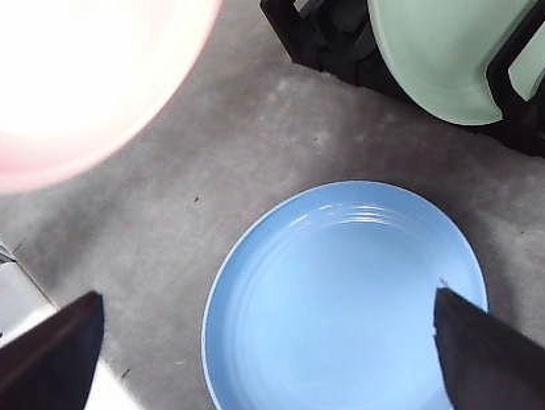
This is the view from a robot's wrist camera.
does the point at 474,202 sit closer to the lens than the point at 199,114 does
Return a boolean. True
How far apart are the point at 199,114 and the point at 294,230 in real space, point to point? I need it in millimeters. 205 millimetres.
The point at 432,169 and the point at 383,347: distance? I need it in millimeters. 142 millimetres.
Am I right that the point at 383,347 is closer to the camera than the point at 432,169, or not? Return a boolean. True
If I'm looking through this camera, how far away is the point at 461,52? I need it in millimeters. 413 millimetres.
